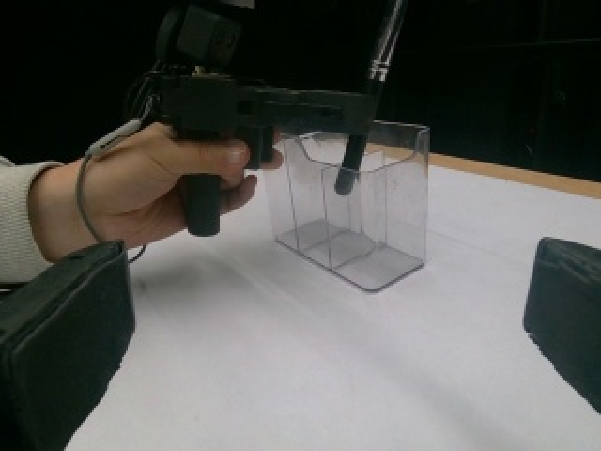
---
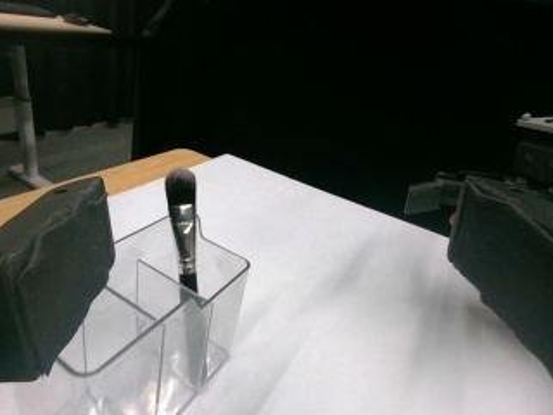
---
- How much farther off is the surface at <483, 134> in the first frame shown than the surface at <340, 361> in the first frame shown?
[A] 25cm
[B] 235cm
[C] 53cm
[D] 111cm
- [D]
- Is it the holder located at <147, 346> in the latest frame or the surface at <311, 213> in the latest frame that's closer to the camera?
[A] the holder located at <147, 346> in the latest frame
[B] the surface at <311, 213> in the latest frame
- [A]
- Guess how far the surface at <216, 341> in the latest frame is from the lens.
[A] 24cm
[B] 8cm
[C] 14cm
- [A]
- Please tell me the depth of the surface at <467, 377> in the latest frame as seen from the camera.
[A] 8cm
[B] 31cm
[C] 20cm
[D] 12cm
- [B]
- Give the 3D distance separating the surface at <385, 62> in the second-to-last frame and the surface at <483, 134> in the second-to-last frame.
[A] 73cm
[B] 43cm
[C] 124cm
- [C]
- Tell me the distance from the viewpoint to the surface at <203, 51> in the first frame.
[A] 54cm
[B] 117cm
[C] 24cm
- [C]
